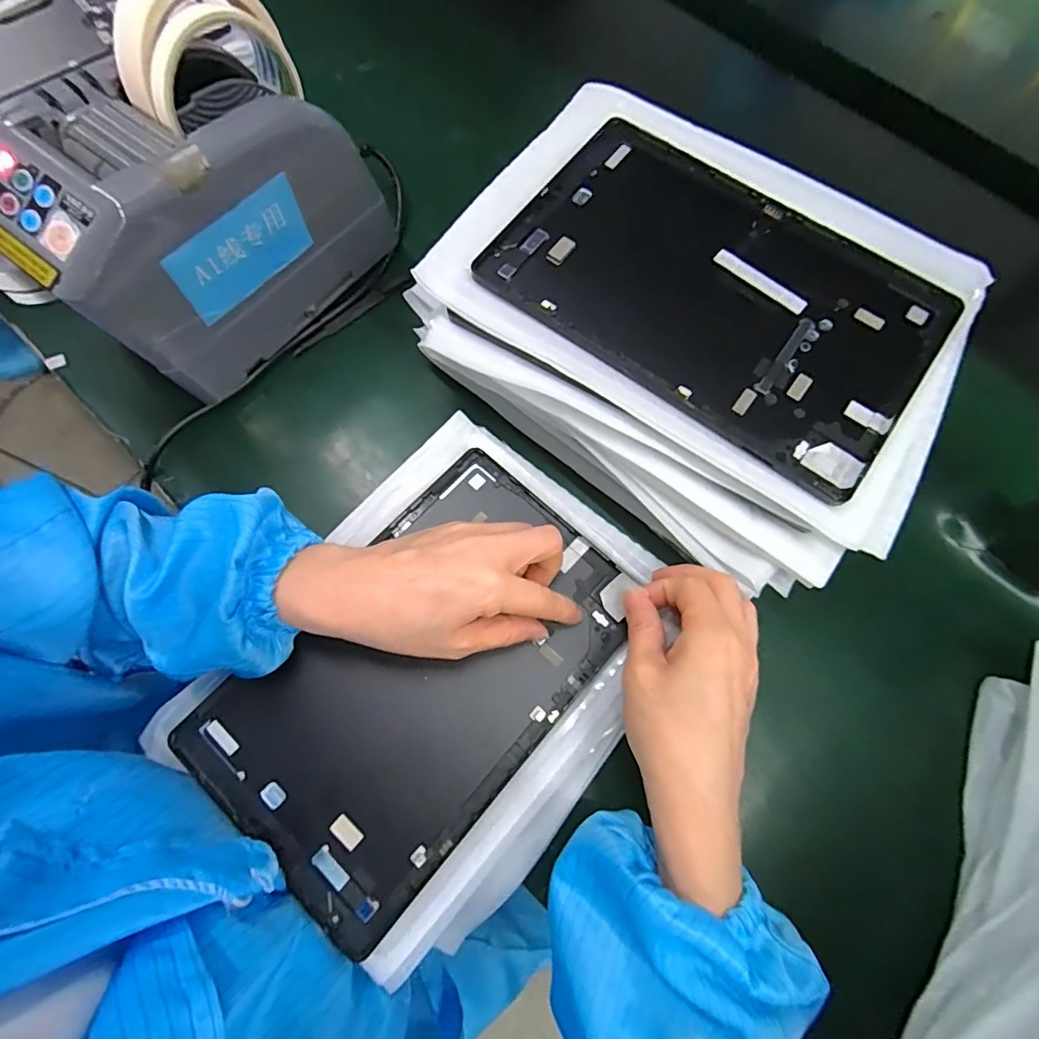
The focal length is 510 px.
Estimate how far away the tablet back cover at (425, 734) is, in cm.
29.8
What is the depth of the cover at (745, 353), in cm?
29.8
